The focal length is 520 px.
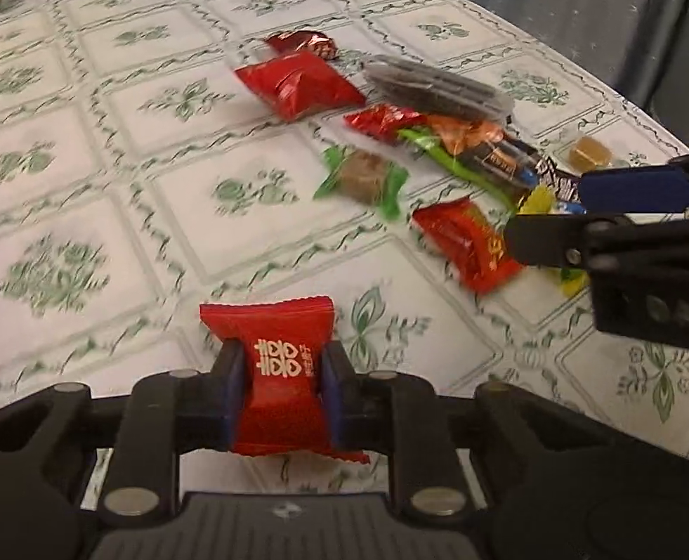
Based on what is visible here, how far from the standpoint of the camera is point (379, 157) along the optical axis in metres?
0.238

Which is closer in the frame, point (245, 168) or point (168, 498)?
point (168, 498)

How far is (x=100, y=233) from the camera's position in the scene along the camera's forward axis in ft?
0.704

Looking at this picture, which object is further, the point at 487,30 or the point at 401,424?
the point at 487,30

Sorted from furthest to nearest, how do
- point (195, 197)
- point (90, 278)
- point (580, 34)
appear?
point (580, 34)
point (195, 197)
point (90, 278)

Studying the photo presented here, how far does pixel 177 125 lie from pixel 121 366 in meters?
0.143

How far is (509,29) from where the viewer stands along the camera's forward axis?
36.7 centimetres

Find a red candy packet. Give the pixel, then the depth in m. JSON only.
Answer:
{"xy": [282, 384], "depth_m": 0.140}

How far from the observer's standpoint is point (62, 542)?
5.0 centimetres

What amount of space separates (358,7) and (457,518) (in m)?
0.380

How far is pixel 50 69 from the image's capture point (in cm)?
28.6

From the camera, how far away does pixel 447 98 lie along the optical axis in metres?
0.252

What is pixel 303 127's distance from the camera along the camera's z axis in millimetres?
269

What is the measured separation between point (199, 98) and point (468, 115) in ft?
0.492

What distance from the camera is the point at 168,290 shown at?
0.201m

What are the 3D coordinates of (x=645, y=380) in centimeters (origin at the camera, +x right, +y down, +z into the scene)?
(12.8, 4.5, 19.3)

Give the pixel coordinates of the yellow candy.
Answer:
(538,202)

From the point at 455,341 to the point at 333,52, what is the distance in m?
0.209

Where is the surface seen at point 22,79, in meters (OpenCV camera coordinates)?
(-0.210, -0.128, 0.278)
